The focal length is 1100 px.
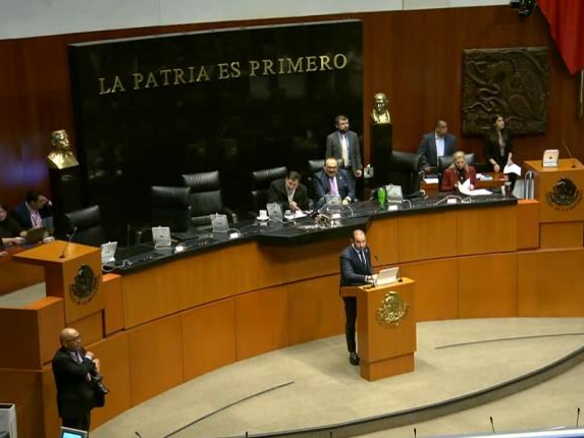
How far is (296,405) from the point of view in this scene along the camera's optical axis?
31.0 ft

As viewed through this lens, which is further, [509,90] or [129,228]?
[509,90]

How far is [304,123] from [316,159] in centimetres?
46

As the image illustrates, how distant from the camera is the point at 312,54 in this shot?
1324 centimetres

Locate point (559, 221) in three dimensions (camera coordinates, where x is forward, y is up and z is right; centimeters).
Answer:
(1150, -3, 281)

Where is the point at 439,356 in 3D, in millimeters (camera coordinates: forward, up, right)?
(10529, -1317, 1420)

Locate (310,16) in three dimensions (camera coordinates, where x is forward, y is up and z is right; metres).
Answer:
(14.17, 2.61, 0.24)

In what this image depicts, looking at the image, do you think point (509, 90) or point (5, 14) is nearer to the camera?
point (5, 14)

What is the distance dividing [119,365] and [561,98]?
8374 millimetres

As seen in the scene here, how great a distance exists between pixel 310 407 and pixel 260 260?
1.73 meters

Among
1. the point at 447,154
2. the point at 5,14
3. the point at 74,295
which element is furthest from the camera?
the point at 447,154

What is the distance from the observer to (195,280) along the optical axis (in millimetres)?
10013

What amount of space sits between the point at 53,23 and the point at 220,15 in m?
2.29

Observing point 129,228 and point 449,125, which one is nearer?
point 129,228

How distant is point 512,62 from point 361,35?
2576 millimetres

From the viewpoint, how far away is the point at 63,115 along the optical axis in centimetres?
1228

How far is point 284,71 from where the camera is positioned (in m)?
13.1

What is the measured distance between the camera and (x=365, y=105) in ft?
48.2

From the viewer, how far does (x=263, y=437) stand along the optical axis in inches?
345

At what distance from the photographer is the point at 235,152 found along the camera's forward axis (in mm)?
12979

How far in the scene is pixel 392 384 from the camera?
32.3 ft

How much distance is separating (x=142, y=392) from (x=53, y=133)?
9.70 ft

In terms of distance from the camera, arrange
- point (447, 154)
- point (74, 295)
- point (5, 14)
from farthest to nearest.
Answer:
point (447, 154) → point (5, 14) → point (74, 295)
